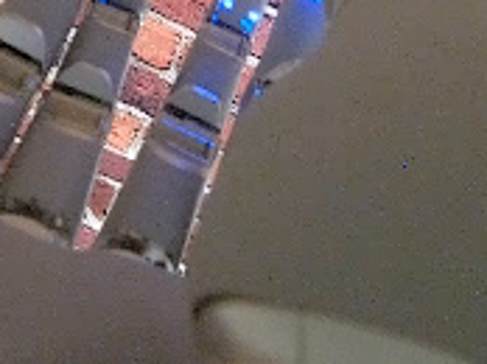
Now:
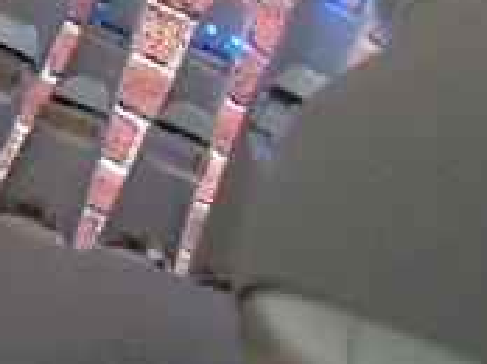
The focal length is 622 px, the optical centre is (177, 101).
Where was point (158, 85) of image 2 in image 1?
out of view
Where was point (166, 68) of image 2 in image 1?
out of view
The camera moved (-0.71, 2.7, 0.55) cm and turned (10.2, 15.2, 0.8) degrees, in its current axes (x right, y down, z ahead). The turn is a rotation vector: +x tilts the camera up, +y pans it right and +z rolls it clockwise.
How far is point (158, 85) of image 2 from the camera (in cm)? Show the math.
Same point in image 1: out of view, so can't triangulate
Estimated depth ≈ 76.9 cm
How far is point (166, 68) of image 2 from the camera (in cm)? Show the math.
Same point in image 1: out of view, so can't triangulate
Estimated depth ≈ 76.4 cm
